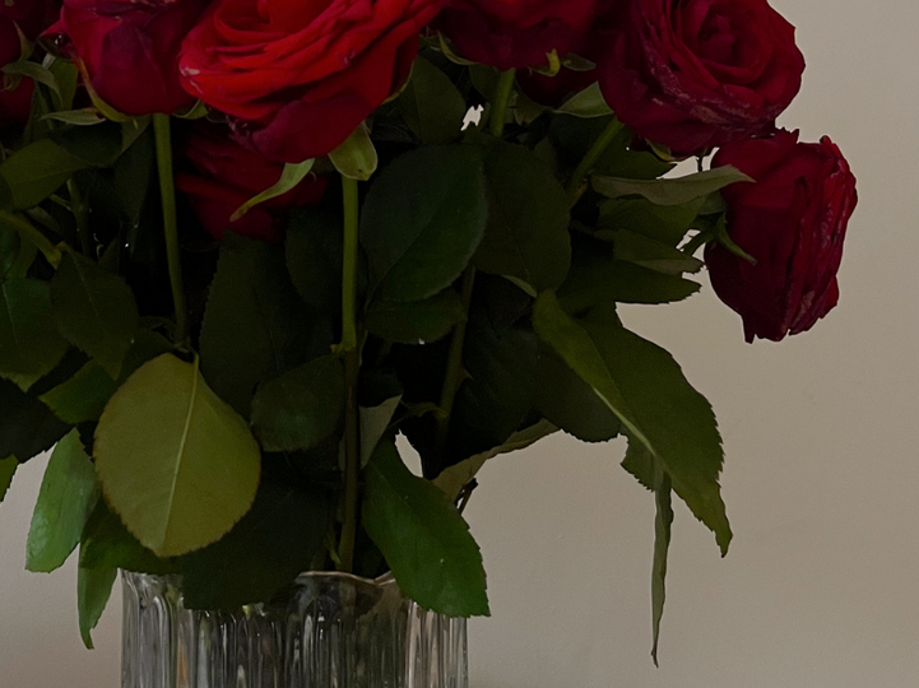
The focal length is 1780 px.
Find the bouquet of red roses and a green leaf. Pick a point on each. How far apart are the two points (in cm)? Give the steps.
Bouquet of red roses: at (270, 215), depth ~ 56.4 cm
Green leaf: at (646, 405), depth ~ 52.5 cm
Difference across the image ~ 12.5 cm
Depth difference = 56.4 - 52.5 = 3.9 cm
Straight-line distance = sqrt(difference across the image**2 + depth difference**2) = sqrt(12.5**2 + 3.9**2) = 13.1 cm
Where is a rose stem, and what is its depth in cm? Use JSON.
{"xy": [352, 372], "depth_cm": 56.5}
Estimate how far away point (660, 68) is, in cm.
50.7
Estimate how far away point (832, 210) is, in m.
0.564
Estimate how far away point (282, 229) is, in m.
0.568
